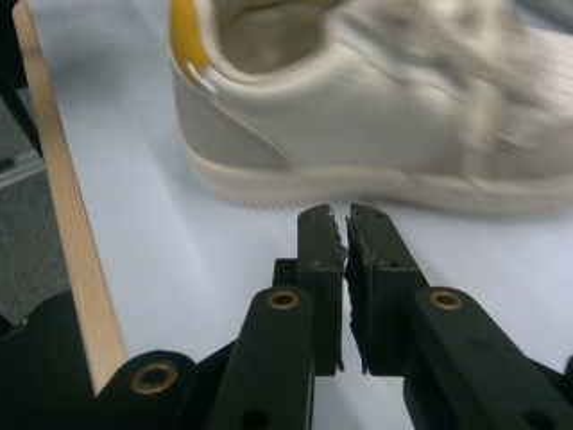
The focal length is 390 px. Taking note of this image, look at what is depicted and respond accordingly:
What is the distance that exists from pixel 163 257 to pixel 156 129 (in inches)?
2.63

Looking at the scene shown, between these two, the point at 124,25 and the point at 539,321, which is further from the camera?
the point at 124,25

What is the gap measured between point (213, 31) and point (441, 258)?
0.328ft

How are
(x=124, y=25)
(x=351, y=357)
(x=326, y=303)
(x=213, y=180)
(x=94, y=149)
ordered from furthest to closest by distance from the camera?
(x=124, y=25), (x=94, y=149), (x=213, y=180), (x=351, y=357), (x=326, y=303)

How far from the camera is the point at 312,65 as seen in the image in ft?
0.317

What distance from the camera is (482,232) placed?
132 millimetres

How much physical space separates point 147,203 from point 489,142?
12.4 cm

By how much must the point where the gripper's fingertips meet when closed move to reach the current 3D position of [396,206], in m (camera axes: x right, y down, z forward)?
(0.026, -0.009, 0.030)

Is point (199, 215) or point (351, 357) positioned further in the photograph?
point (199, 215)

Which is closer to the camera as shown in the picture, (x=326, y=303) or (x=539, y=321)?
(x=326, y=303)

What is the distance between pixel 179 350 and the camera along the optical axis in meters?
0.124

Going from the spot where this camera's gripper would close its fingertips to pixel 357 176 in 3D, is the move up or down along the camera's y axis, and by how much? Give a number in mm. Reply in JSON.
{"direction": "up", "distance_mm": 19}

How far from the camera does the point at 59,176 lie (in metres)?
0.174

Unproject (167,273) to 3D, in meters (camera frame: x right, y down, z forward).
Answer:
(-0.042, 0.020, 0.139)

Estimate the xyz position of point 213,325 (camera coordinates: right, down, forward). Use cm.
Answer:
(-2.3, 3.5, 12.6)

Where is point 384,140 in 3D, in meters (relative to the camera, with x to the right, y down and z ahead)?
(0.028, -0.021, 0.111)

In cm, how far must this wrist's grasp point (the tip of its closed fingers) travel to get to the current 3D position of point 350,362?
3.7

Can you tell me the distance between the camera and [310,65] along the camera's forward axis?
97 mm

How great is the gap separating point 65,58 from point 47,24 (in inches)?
1.72

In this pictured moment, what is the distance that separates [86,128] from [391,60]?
149mm

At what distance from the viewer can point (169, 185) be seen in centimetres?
16.1

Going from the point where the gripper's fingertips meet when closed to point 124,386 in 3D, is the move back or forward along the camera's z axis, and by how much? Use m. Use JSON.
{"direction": "back", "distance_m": 0.057}

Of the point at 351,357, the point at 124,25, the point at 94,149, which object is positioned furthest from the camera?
the point at 124,25

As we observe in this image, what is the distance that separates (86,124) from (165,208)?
7.0 cm

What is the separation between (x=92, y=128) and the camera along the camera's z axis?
0.185 m

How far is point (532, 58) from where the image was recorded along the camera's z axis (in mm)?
106

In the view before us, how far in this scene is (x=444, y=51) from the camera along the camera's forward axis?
96 millimetres
